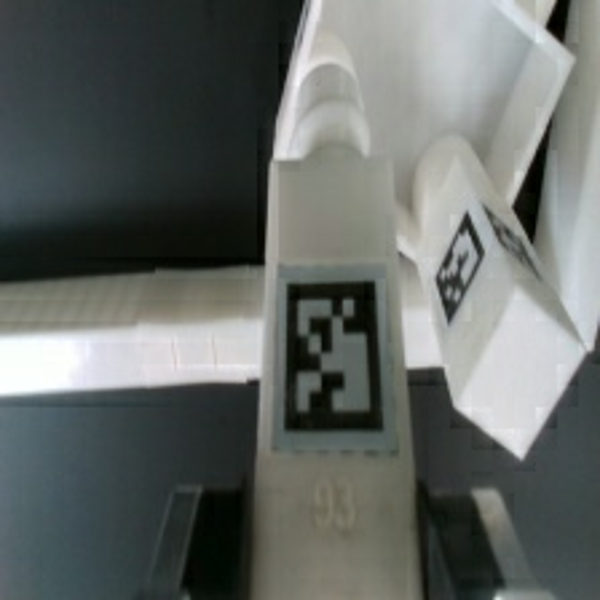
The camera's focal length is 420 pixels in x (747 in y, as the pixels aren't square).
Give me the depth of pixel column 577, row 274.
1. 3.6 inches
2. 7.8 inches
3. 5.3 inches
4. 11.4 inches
2
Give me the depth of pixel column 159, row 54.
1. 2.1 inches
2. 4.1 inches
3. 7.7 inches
3
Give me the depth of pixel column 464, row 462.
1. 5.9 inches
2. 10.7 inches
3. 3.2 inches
2
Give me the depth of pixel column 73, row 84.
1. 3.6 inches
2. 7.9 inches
2
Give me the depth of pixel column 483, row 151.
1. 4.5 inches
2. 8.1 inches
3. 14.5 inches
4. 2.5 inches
2
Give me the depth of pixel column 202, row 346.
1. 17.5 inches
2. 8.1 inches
2
